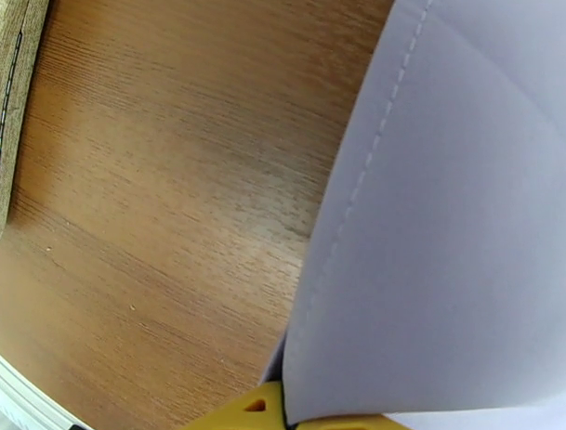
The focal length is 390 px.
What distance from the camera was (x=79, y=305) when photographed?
17.0cm

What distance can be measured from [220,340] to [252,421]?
82 millimetres

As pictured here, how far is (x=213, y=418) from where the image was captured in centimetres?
7.0

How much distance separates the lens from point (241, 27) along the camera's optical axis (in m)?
0.107

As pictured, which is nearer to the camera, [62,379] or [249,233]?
[249,233]

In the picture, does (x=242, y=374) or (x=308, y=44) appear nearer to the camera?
(x=308, y=44)

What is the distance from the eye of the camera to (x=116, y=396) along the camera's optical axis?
7.51 inches

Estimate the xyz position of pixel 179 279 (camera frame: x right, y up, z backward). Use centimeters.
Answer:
(-3.9, -2.4, -14.4)

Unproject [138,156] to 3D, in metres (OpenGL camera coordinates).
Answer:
(-0.051, 0.020, -0.131)

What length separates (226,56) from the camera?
11.1cm

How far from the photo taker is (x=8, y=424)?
0.998ft

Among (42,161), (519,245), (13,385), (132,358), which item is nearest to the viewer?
(519,245)

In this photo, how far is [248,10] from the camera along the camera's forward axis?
10.4cm

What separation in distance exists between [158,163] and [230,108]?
0.110 feet

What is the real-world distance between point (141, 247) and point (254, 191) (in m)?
0.054

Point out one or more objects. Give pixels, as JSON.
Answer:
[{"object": "cloth", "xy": [501, 186]}]

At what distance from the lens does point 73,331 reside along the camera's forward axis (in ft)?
0.589

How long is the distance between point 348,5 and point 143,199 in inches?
3.76
